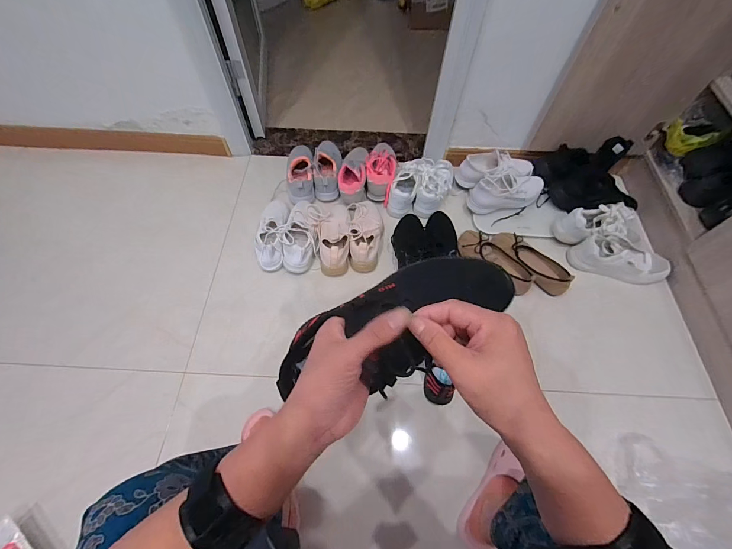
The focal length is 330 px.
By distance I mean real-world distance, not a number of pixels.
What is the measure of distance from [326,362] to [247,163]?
1085 millimetres

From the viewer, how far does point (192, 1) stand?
0.783 m

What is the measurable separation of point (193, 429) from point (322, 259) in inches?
20.09

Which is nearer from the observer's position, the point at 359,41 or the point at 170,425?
the point at 170,425

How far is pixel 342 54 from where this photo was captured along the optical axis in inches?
61.25

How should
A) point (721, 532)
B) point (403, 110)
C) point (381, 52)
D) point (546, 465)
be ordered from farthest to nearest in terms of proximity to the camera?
1. point (381, 52)
2. point (403, 110)
3. point (721, 532)
4. point (546, 465)

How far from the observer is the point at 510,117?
1.021 metres

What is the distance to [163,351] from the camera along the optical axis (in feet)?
2.759

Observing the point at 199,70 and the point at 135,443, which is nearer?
the point at 135,443

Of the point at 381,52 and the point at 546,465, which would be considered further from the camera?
the point at 381,52

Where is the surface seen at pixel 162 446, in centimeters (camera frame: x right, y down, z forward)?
(-45.0, 38.1, 73.7)

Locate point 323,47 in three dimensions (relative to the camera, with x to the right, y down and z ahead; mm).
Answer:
(-197, -1068, 1565)

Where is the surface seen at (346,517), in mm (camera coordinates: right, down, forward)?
(-40, 501, 687)

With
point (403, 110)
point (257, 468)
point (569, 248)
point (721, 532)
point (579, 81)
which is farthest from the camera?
point (403, 110)

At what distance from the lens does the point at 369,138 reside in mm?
1221

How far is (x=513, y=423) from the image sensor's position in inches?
8.83

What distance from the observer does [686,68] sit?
855 millimetres

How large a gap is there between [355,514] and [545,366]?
0.616 metres

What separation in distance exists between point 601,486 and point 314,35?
192.2 cm

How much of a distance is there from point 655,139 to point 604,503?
3.930 feet

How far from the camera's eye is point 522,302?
95.0 centimetres

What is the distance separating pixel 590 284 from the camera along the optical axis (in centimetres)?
94.0

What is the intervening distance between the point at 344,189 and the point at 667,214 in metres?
0.964
